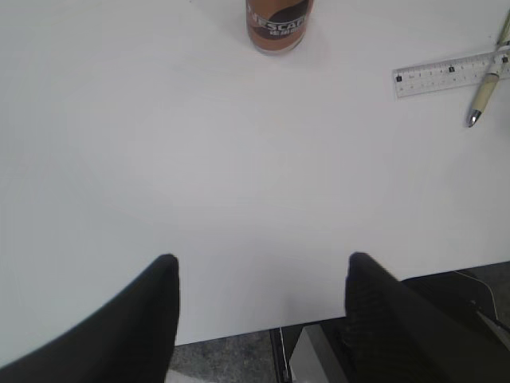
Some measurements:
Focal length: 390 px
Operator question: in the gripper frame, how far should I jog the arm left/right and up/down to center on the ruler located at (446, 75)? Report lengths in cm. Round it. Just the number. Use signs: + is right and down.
[18, -3]
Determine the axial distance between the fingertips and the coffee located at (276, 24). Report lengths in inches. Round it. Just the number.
10
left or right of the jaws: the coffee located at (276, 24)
right
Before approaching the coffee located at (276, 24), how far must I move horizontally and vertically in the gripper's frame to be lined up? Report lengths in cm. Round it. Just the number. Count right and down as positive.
[1, -7]
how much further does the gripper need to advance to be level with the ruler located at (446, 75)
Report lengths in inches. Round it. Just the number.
12
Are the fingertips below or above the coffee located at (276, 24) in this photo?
below
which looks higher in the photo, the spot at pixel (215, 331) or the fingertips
the fingertips
